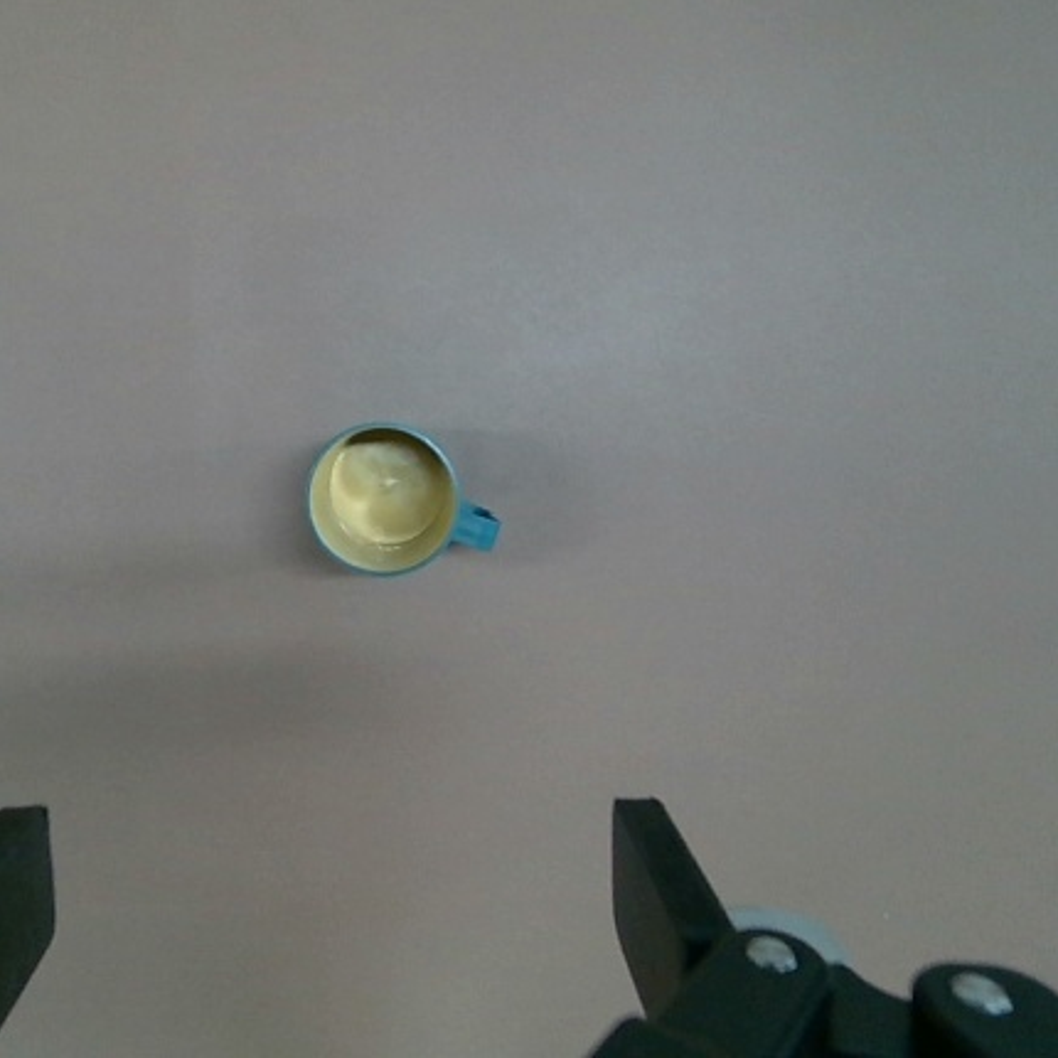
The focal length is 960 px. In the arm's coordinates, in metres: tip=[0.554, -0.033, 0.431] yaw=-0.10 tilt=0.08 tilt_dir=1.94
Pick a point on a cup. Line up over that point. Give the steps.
Cup: pixel (387, 510)
Spot straight below the gripper: (400, 540)
Error right in the image ≈ -0.008 m
Error up in the image ≈ 0.018 m
Image right, in the arm's axes = (cos(yaw), sin(yaw)) = (cos(-0.10), sin(-0.10)) = (0.995, -0.100)
Image up, in the arm's axes = (-sin(yaw), cos(yaw)) = (0.100, 0.995)
Move = error right × image right + error up × image up = -0.008 × (0.995, -0.100) + 0.018 × (0.100, 0.995) = (-0.006, 0.019) m
New position = tip + move = (0.554, -0.033) + (-0.006, 0.019) = (0.548, -0.014) m
Length of the move = √((-0.006)² + 0.019²) = 0.01992 m
Lined up to begin with (within 0.02 m)? 0.01992 < 0.02, so yes
